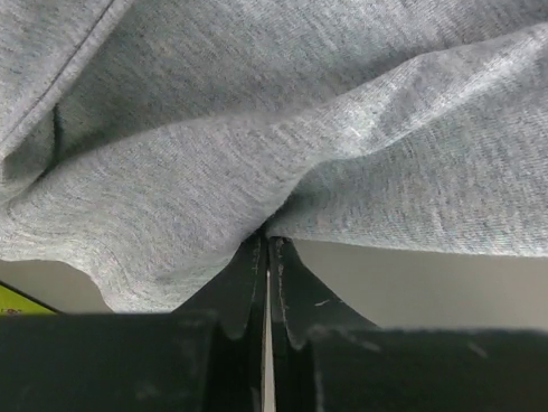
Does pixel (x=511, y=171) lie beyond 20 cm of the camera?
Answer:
no
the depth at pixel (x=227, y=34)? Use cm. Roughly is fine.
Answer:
around 11 cm
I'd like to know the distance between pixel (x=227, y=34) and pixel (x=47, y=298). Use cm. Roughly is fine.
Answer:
around 16 cm
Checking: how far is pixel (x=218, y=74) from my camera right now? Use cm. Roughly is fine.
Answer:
around 11 cm
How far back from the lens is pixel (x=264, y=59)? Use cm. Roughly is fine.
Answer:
around 11 cm
